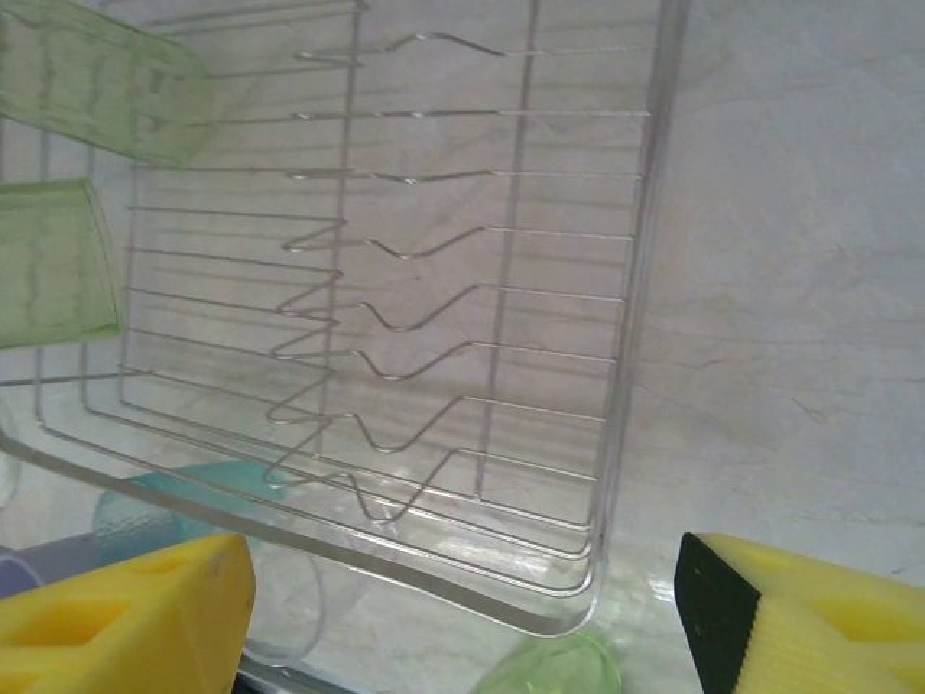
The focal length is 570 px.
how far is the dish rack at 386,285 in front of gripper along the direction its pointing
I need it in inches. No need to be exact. 11 in
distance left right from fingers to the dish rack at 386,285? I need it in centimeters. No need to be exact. 5 cm left
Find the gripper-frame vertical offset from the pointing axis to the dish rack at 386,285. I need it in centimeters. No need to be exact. 5 cm down
